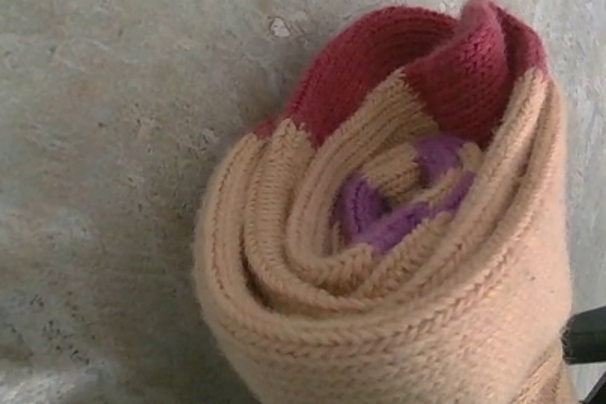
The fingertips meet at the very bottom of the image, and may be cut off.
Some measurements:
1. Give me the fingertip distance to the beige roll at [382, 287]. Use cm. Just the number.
3.4
